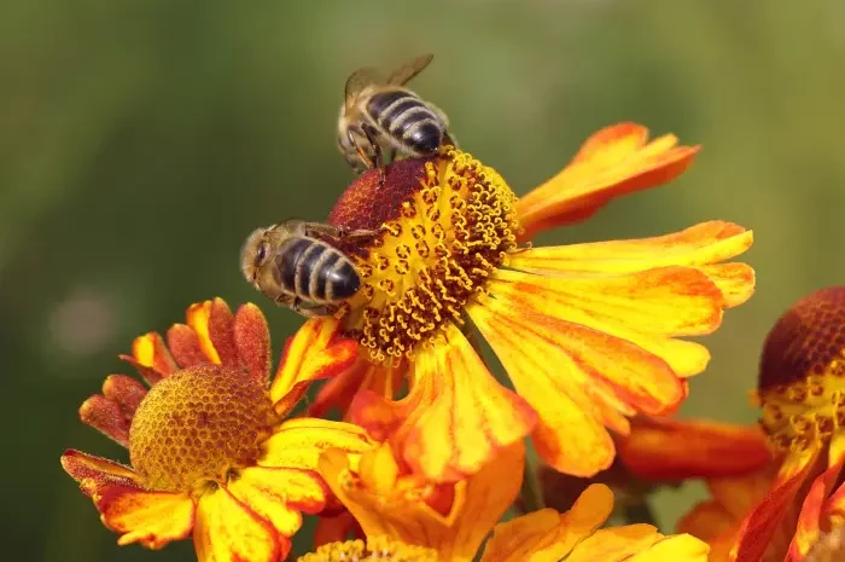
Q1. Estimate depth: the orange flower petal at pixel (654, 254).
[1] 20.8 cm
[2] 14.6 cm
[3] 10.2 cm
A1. [2] 14.6 cm

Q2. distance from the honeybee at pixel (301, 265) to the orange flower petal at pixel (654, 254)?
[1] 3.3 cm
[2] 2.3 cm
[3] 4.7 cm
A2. [1] 3.3 cm

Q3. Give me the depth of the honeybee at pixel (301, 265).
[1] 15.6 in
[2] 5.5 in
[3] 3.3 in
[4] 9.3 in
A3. [2] 5.5 in

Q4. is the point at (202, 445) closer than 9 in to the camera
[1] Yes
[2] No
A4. [1] Yes

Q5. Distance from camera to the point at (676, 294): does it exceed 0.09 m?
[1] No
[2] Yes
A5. [2] Yes

